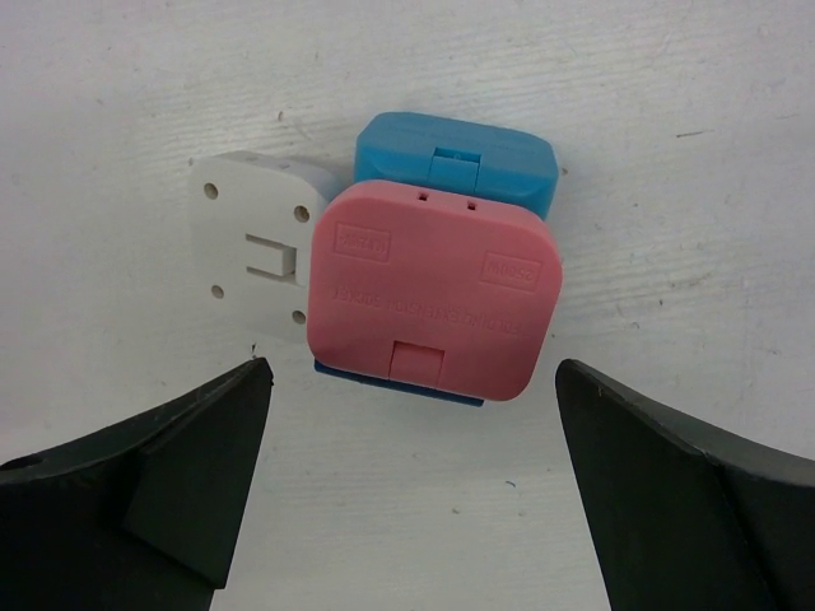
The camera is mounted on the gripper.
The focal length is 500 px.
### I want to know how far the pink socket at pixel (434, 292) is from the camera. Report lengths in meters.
Estimated at 0.129 m.

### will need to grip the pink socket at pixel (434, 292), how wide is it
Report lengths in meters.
That'd be about 0.063 m.

